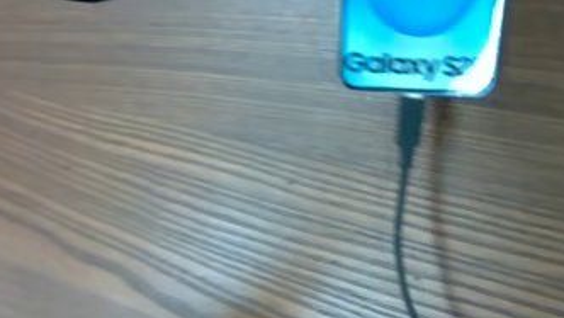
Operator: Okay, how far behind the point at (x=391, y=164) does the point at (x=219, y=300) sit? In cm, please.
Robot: Roughly 9.4 cm
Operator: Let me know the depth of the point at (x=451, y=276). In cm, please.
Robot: Roughly 27.8 cm
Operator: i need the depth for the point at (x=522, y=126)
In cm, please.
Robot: Roughly 24.2 cm
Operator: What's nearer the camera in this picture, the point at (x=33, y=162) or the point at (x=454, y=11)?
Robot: The point at (x=454, y=11)
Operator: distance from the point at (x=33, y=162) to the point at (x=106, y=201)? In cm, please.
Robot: Roughly 8.1 cm
